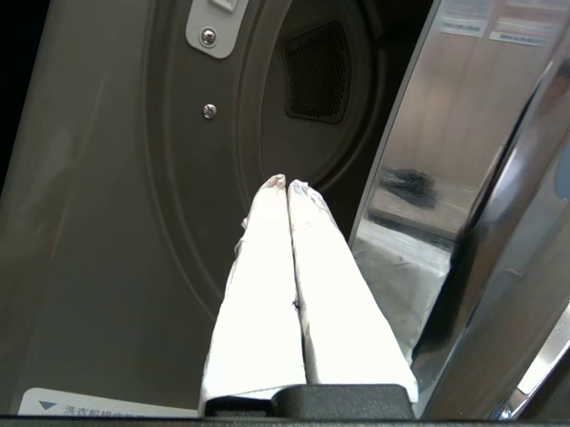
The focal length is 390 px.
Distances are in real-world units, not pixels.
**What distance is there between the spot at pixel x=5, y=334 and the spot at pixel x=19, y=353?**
My estimate is 1.7 cm.

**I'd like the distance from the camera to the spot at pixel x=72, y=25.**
The spot at pixel x=72, y=25 sits about 18.5 cm away.

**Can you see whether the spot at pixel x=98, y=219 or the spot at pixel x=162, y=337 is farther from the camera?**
The spot at pixel x=162, y=337 is more distant.

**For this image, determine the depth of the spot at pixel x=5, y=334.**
I'd say 23.2 cm.

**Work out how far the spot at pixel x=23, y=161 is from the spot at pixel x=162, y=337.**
It's about 15.3 cm.

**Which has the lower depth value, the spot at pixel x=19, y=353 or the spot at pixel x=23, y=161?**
The closer one is the spot at pixel x=23, y=161.

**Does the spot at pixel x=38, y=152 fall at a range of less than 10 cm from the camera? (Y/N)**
N.

